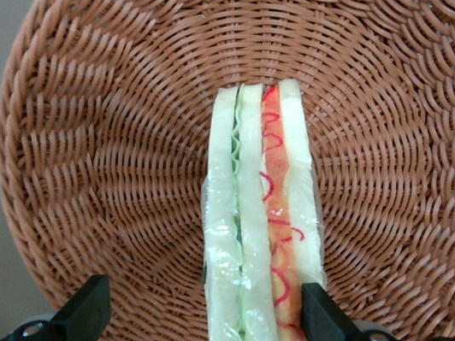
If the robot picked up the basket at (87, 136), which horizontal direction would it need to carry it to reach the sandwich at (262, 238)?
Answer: Right
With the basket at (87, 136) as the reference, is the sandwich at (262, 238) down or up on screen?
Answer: Down
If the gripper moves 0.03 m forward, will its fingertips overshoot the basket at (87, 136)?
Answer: No
